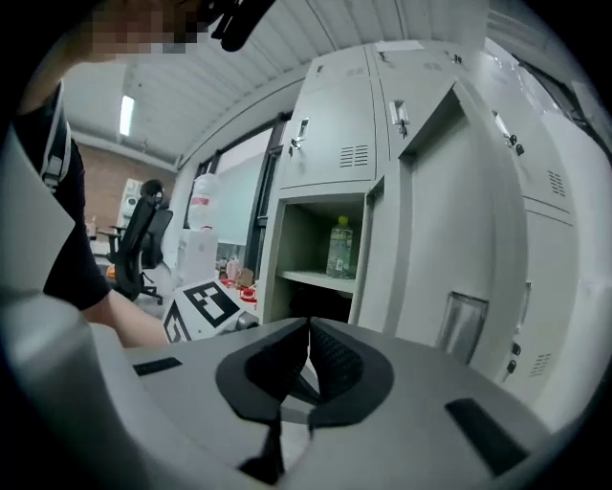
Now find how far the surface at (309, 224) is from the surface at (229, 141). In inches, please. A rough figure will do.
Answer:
Approximately 118 in
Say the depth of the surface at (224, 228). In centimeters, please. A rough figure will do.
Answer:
Approximately 198 cm
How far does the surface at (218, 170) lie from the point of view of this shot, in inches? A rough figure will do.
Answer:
Approximately 94 in
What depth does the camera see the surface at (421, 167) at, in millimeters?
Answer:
Approximately 126 mm
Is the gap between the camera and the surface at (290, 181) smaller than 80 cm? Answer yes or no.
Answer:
Yes
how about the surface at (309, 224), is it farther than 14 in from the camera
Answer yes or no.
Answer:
Yes
